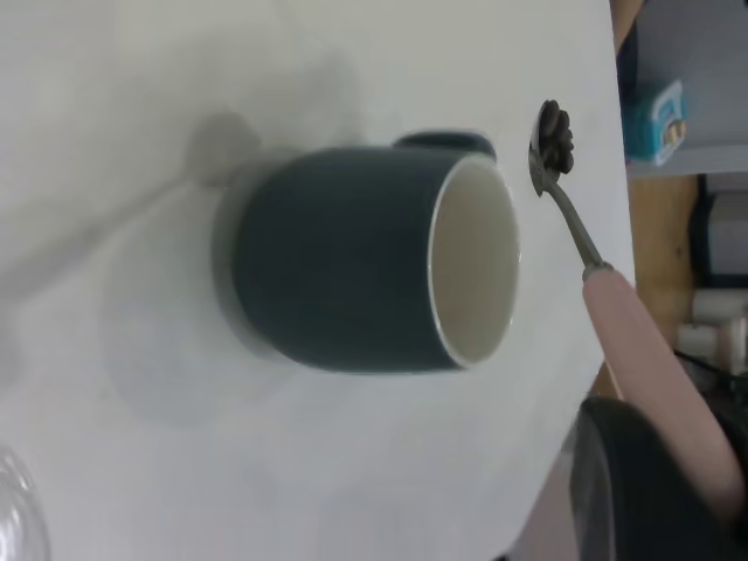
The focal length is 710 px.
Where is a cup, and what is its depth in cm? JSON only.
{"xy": [378, 254], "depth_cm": 24.0}
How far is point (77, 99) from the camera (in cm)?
23.0
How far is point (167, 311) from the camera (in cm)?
26.1
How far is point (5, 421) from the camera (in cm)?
21.2
